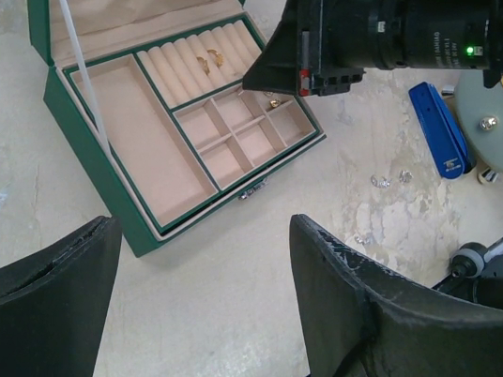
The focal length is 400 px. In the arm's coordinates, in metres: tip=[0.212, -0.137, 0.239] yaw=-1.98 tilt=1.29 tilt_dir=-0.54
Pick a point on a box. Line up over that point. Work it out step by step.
Box: at (94, 171)
Going straight down, the gripper lands at: (94, 288)
Error right in the image ≈ -0.016 m
Error up in the image ≈ 0.093 m
Image right, in the arm's axes = (cos(yaw), sin(yaw)) = (cos(-1.98), sin(-1.98)) = (-0.398, -0.917)
Image up, in the arm's axes = (-sin(yaw), cos(yaw)) = (0.917, -0.398)
Move = error right × image right + error up × image up = -0.016 × (-0.398, -0.917) + 0.093 × (0.917, -0.398) = (0.092, -0.022) m
Target = tip + move = (0.212, -0.137) + (0.092, -0.022) = (0.304, -0.159) m
Distance to move = √(0.092² + (-0.022)²) = 0.095 m
Lined up before moving (within 0.02 m)? 0.095 ≥ 0.02, so no
